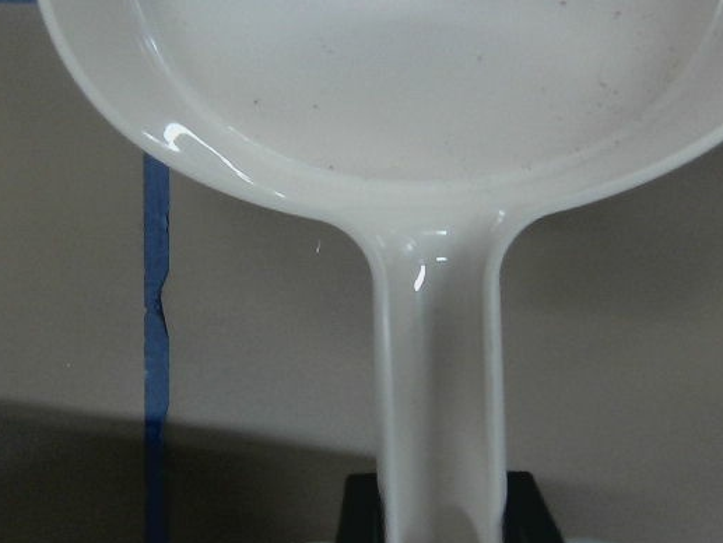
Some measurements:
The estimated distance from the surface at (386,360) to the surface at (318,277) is 98 millimeters.
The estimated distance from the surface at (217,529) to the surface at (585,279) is 174 millimeters.
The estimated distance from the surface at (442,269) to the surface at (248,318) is 117 millimeters.
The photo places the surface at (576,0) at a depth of 202 millimeters.
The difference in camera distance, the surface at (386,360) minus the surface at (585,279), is -78 millimeters.
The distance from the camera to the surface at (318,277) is 243 millimeters.
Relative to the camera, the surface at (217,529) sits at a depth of 263 millimeters.
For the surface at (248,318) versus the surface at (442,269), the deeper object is the surface at (248,318).
